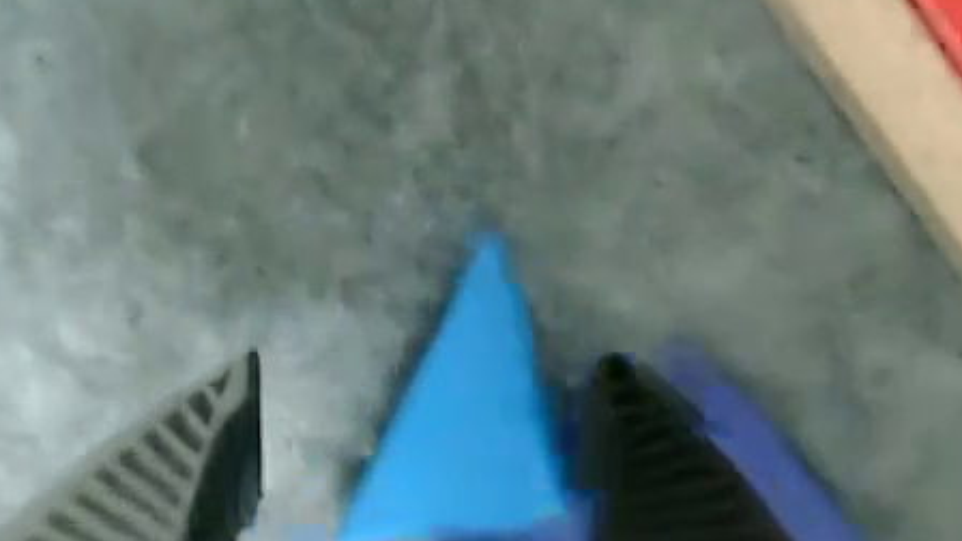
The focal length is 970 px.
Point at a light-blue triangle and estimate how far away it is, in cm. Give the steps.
Location: (462, 466)
Edges: (409, 385), (556, 457)
Span in pixels = sqrt((556 - 409)**2 + (457 - 385)**2) = 164 px
Actual span ~ 2.1 cm
Depth = focal length * actual span / span in pixels = 970 * 2.1 / 164 = 12.4 cm
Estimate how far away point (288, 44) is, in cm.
11.7
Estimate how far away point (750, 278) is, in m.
0.12
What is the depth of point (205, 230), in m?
0.13
